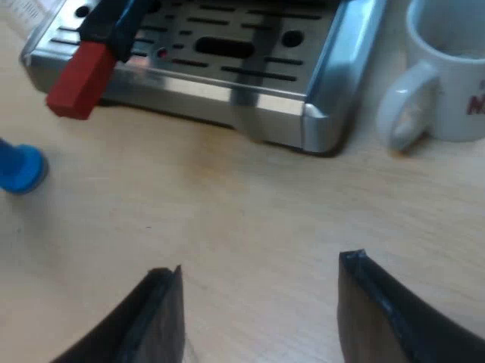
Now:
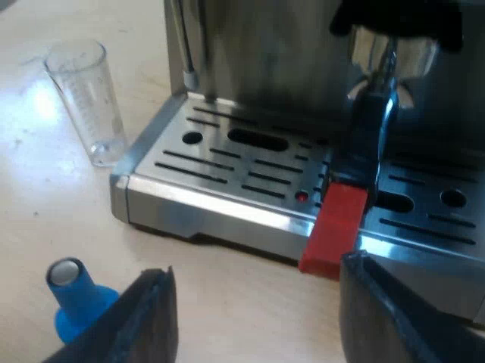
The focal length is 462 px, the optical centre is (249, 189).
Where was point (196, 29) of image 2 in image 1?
out of view
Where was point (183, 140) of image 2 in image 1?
[76, 14]
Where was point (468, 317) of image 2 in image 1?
[298, 146]
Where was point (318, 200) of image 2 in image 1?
[175, 56]
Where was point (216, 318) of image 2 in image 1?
[111, 164]
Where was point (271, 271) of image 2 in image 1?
[159, 123]
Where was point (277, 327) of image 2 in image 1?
[156, 167]
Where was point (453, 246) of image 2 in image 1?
[275, 85]
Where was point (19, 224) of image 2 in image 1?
out of view
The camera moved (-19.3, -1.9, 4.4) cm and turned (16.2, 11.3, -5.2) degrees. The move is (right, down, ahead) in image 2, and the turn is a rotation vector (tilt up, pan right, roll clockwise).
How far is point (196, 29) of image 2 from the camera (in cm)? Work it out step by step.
In image 1: out of view, so can't triangulate
Estimated depth ≈ 40.1 cm
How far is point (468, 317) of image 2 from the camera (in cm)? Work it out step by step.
In image 1: (298, 146)
Lens distortion: small
Corrected for the turn = (298, 146) rotated by (-16.2, -11.3, 5.2) degrees = (204, 279)
Shift in x = 204 − 468 = -264 px
Pixels from centre = 204 − 249 = -45 px
Depth = (focal length × move right − pixels from centre × move ahead) / shift = (462 × (-19.3) − (-45) × 4.4) / (-264) = (-8916.6 − (-198)) / (-264) = -8718.6 / (-264) = 33.0 cm
